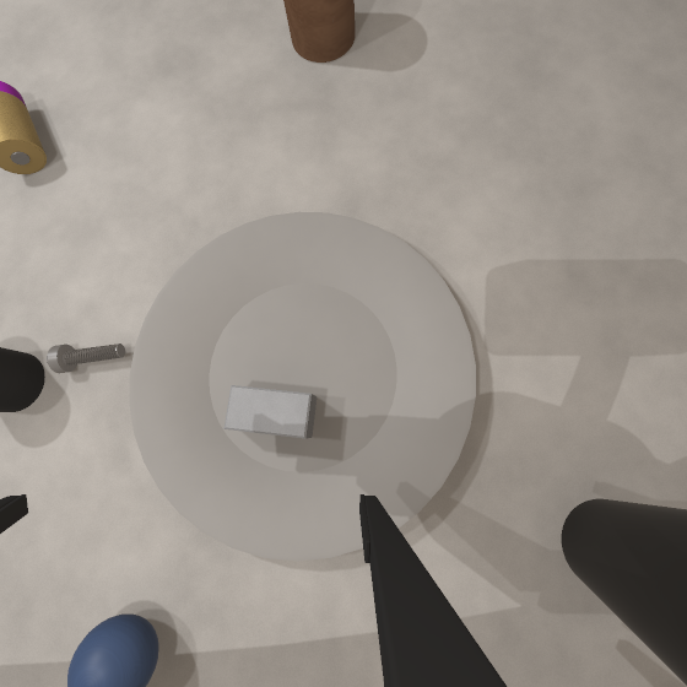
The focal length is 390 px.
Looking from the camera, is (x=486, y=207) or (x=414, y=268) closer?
(x=414, y=268)

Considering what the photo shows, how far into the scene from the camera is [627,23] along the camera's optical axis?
0.986ft

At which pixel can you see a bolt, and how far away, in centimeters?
(72,358), 25.8 centimeters

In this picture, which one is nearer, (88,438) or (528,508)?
(528,508)

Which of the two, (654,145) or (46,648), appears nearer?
(46,648)

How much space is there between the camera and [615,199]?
0.889ft

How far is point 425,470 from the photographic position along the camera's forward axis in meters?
0.23

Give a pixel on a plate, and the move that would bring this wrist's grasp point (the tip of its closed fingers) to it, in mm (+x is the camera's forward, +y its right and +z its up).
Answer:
[323,340], offset (159, 25, 44)

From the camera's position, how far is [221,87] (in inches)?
12.33

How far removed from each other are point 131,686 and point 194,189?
0.31 m

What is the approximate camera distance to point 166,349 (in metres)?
0.26

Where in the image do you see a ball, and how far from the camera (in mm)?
(115, 654), 198 mm

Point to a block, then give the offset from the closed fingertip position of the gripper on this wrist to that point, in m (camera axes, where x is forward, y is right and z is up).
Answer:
[270, 411], offset (0.124, -0.004, 0.002)

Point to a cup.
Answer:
[636, 569]

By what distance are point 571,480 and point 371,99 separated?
304mm

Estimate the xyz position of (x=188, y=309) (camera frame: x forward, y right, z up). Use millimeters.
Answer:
(261, -105, 23)

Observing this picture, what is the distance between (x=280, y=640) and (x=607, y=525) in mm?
191

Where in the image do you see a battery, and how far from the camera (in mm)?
(19, 135), 281 mm

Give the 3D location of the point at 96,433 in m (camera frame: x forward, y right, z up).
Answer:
(0.260, -0.166, -0.061)

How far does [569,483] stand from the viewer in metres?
0.23

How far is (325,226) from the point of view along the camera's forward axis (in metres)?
0.26

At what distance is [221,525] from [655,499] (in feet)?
0.84

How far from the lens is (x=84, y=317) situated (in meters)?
0.28
